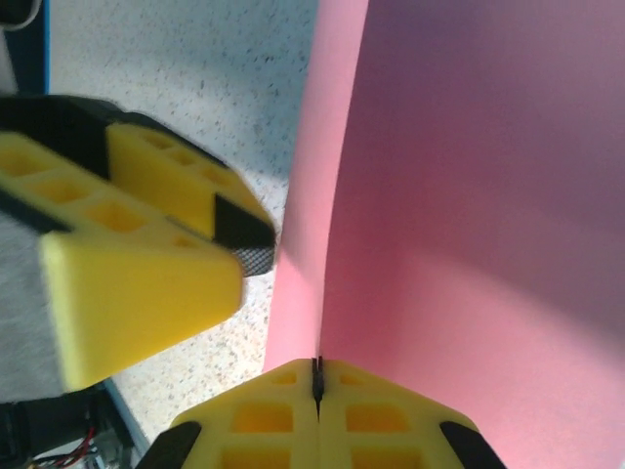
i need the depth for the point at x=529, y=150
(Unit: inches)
4.3 inches.

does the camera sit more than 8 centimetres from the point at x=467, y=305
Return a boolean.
True

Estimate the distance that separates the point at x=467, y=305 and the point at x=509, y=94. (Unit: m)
0.066 metres.

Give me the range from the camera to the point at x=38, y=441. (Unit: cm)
36.8 centimetres.

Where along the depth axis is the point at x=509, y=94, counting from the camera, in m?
0.112 metres.

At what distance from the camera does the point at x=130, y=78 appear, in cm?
30.7 centimetres.

